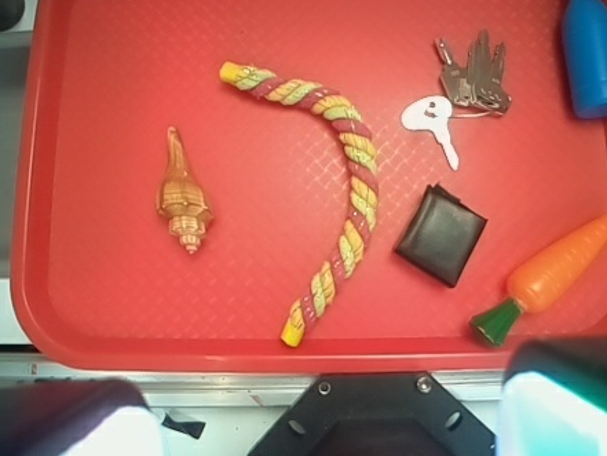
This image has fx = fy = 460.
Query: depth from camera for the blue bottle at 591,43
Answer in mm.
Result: 281mm.
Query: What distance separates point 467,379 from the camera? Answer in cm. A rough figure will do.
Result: 28cm.
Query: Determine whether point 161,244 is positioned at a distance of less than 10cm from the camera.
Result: Nope.
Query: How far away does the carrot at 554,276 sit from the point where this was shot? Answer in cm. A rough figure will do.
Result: 26cm.
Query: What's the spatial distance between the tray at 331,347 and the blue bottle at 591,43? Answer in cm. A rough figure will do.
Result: 26cm.
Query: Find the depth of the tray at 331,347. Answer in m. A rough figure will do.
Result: 0.27m.
